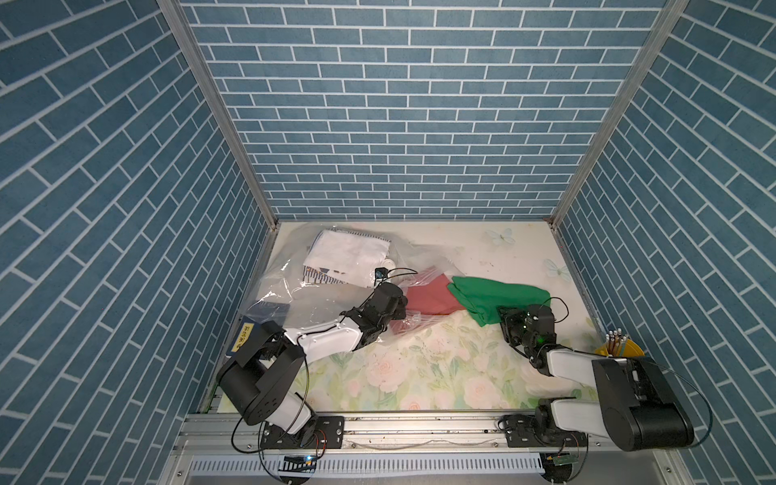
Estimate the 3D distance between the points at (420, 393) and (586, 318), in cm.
59.2
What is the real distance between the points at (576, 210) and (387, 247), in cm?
73.7
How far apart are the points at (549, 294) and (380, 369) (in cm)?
58.5
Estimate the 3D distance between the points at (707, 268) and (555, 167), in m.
0.556
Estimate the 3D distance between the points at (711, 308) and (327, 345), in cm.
80.9
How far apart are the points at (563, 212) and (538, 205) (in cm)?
10.5
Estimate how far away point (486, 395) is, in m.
0.817
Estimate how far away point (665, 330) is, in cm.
75.4
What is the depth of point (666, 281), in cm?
75.1
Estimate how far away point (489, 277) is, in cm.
105.8
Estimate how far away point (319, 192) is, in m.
1.157
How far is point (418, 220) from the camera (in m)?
1.270
